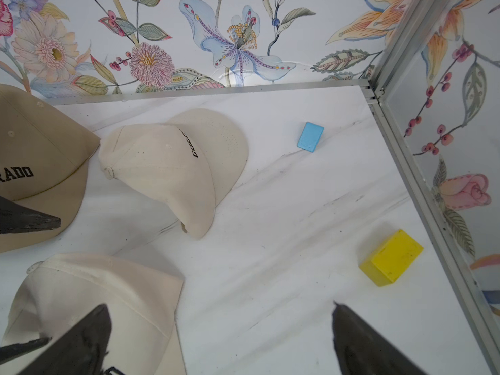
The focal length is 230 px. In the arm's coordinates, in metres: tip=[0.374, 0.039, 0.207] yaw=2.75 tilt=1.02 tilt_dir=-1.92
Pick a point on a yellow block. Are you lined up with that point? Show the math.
Yellow block: at (397, 252)
Spot straight below the gripper: (231, 333)
Error right in the picture ≈ 0.194 m
Error up in the picture ≈ 0.077 m
Picture right, in the arm's axes = (cos(yaw), sin(yaw)) = (cos(2.75), sin(2.75)) = (-0.924, 0.382)
Picture up, in the arm's axes = (-sin(yaw), cos(yaw)) = (-0.382, -0.924)
Move = error right × picture right + error up × picture up = 0.194 × (-0.924, 0.382) + 0.077 × (-0.382, -0.924) = (-0.209, 0.003) m
New position = tip + move = (0.374, 0.039) + (-0.209, 0.003) = (0.165, 0.042) m
Distance to move = √((-0.209)² + 0.003²) = 0.209 m
Lined up (within 0.02 m)? 0.209 ≥ 0.02, so no
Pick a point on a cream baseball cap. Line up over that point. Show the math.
Cream baseball cap: at (73, 282)
Spot straight below the gripper: (231, 333)
Error right in the picture ≈ -0.135 m
Error up in the picture ≈ 0.032 m
Picture right, in the arm's axes = (cos(yaw), sin(yaw)) = (cos(2.75), sin(2.75)) = (-0.924, 0.382)
Picture up, in the arm's axes = (-sin(yaw), cos(yaw)) = (-0.382, -0.924)
Move = error right × picture right + error up × picture up = -0.135 × (-0.924, 0.382) + 0.032 × (-0.382, -0.924) = (0.113, -0.081) m
New position = tip + move = (0.374, 0.039) + (0.113, -0.081) = (0.487, -0.042) m
Distance to move = √(0.113² + (-0.081)²) = 0.139 m
Already lined up (within 0.02 m)? 0.139 ≥ 0.02, so no
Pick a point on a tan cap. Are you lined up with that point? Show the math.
Tan cap: at (20, 149)
Spot straight below the gripper: (231, 333)
Error right in the picture ≈ -0.297 m
Error up in the picture ≈ 0.206 m
Picture right, in the arm's axes = (cos(yaw), sin(yaw)) = (cos(2.75), sin(2.75)) = (-0.924, 0.382)
Picture up, in the arm's axes = (-sin(yaw), cos(yaw)) = (-0.382, -0.924)
Move = error right × picture right + error up × picture up = -0.297 × (-0.924, 0.382) + 0.206 × (-0.382, -0.924) = (0.196, -0.304) m
New position = tip + move = (0.374, 0.039) + (0.196, -0.304) = (0.570, -0.265) m
Distance to move = √(0.196² + (-0.304)²) = 0.362 m
Lined up (within 0.02 m)? 0.362 ≥ 0.02, so no
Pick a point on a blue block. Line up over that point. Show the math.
Blue block: at (311, 133)
Spot straight below the gripper: (231, 333)
Error right in the picture ≈ 0.135 m
Error up in the picture ≈ 0.261 m
Picture right, in the arm's axes = (cos(yaw), sin(yaw)) = (cos(2.75), sin(2.75)) = (-0.924, 0.382)
Picture up, in the arm's axes = (-sin(yaw), cos(yaw)) = (-0.382, -0.924)
Move = error right × picture right + error up × picture up = 0.135 × (-0.924, 0.382) + 0.261 × (-0.382, -0.924) = (-0.224, -0.190) m
New position = tip + move = (0.374, 0.039) + (-0.224, -0.190) = (0.150, -0.151) m
Distance to move = √((-0.224)² + (-0.190)²) = 0.294 m
Already lined up (within 0.02 m)? 0.294 ≥ 0.02, so no
